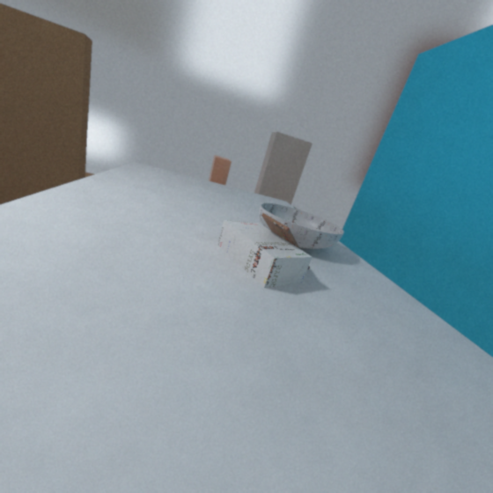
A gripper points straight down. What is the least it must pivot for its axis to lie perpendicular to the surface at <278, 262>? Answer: 89°
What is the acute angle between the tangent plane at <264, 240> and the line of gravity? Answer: 90°
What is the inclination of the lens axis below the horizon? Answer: 20°
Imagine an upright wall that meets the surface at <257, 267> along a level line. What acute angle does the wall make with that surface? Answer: 0°
